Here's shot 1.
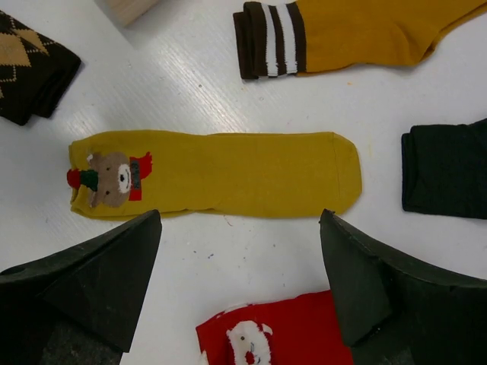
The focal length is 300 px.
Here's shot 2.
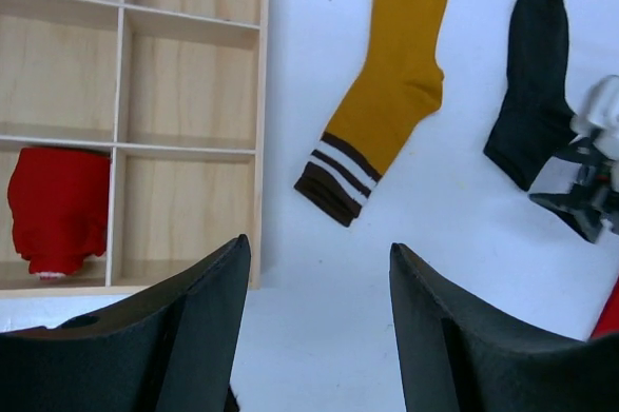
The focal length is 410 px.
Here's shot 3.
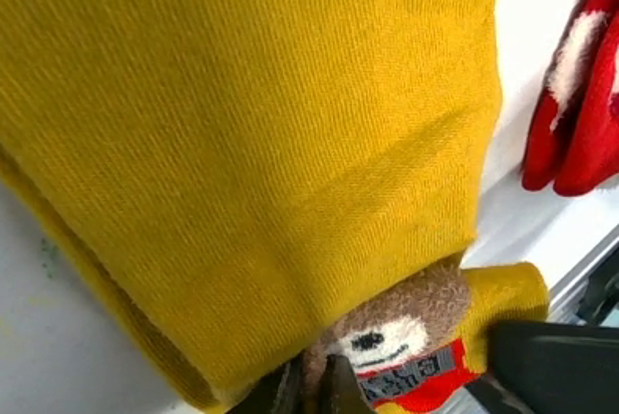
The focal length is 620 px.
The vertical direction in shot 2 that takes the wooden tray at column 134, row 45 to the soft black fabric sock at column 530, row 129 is down.
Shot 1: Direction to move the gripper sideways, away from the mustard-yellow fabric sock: right.
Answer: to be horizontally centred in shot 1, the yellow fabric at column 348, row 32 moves left.
